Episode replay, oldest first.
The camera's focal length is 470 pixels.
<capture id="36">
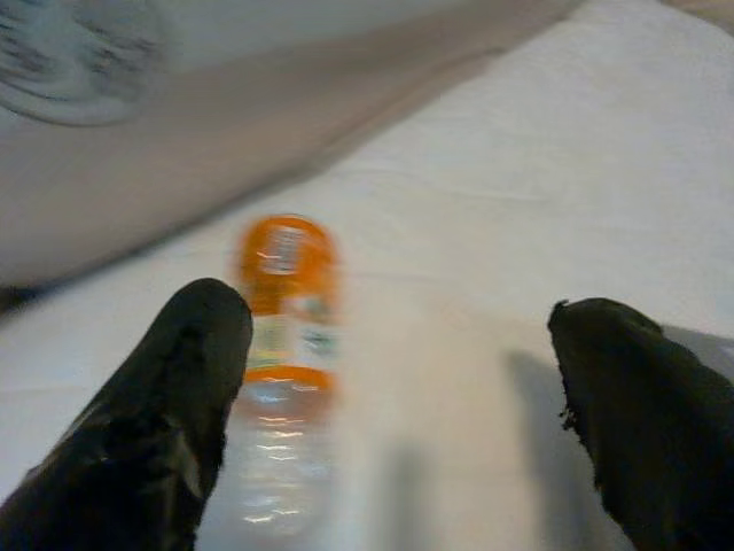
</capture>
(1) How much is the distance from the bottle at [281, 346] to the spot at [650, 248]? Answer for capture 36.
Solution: 300 mm
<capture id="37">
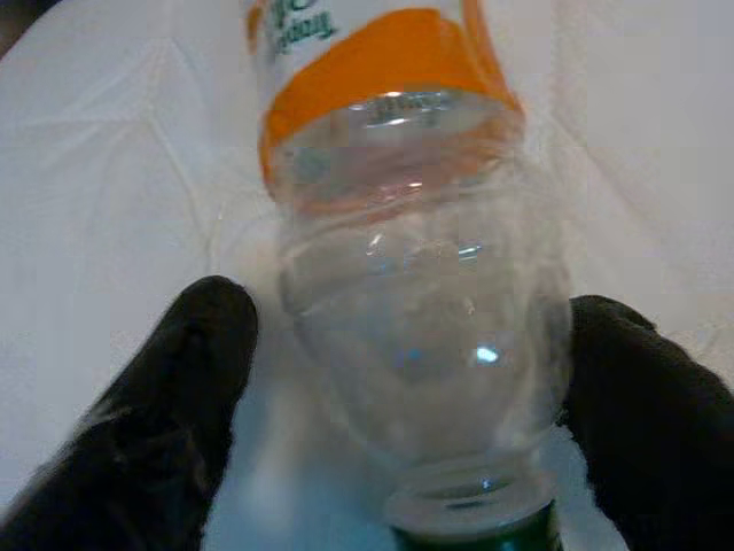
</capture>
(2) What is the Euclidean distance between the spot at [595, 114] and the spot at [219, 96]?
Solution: 93 mm
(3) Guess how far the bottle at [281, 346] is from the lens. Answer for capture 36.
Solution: 199 mm
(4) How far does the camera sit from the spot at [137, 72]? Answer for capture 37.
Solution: 123 mm
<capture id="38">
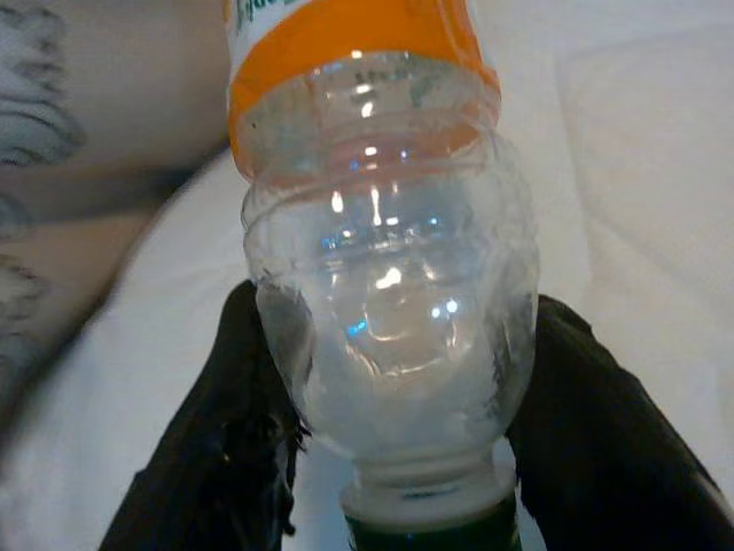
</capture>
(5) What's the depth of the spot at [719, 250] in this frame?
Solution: 117 mm
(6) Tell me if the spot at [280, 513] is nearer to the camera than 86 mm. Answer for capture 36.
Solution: No
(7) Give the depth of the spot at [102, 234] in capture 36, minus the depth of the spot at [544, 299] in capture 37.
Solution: 164 mm
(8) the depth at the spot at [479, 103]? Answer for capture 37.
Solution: 88 mm
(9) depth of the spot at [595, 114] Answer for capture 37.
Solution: 110 mm
